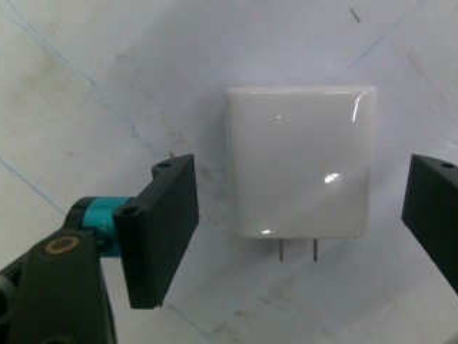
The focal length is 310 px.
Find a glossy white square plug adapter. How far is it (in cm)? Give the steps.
Location: (299, 128)
Edges: (301, 88), (301, 237)
Span in the image = 237 − 88 = 149 px
Physical span ≈ 4.6 cm
Depth = focal length × physical span ÷ span in the image = 310 × 4.6 ÷ 149 = 9.6 cm
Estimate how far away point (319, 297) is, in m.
0.140
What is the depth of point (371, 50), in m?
0.109
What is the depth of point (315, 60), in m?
0.111
